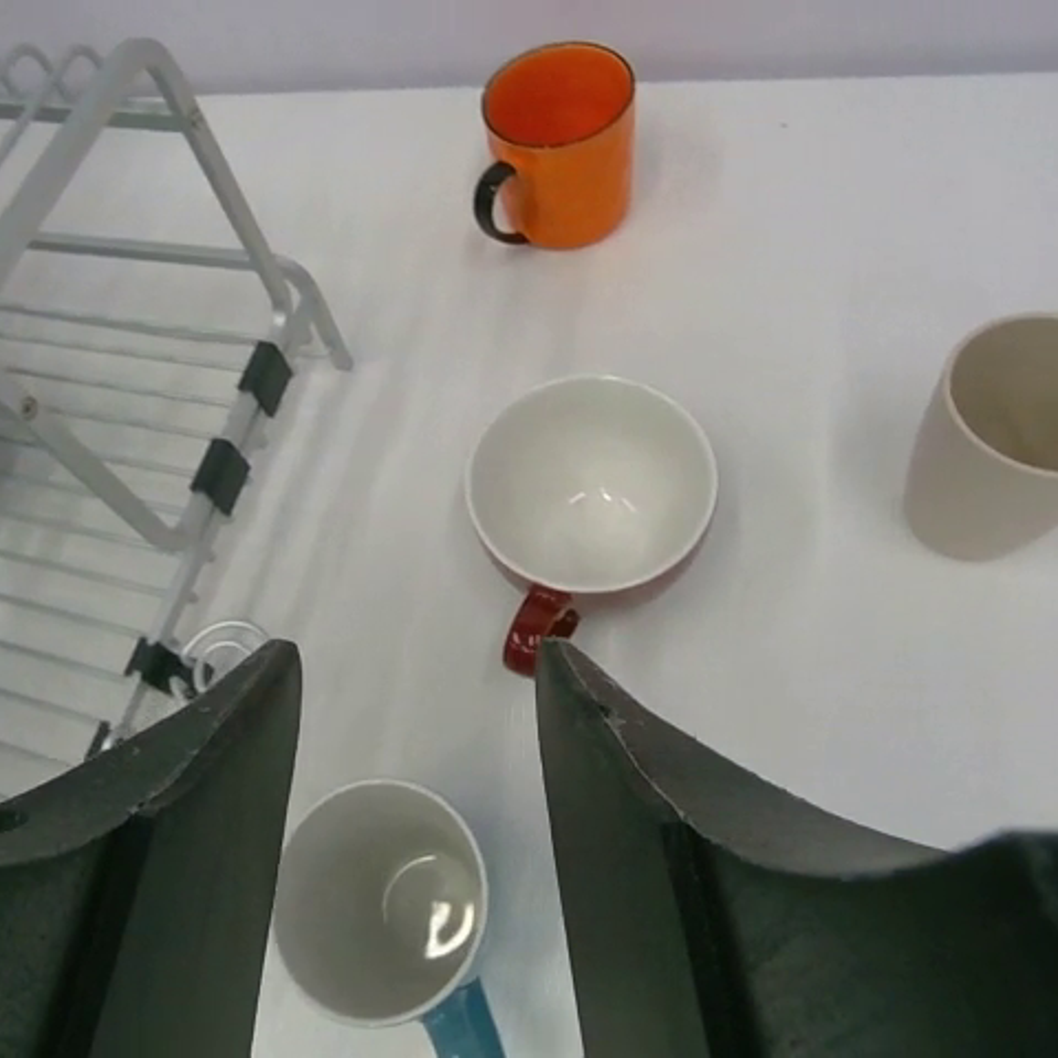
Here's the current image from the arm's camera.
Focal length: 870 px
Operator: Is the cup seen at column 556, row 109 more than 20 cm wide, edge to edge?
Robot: No.
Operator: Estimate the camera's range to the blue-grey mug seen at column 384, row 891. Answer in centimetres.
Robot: Roughly 37.7 cm from the viewpoint.
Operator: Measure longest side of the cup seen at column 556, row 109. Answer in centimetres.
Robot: close to 11.6 cm
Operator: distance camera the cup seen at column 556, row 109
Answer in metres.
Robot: 0.534 m or so.
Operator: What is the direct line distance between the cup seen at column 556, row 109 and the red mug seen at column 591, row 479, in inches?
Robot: Around 10.0 in.
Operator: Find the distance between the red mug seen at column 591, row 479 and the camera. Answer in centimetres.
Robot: Roughly 44.4 cm from the viewpoint.
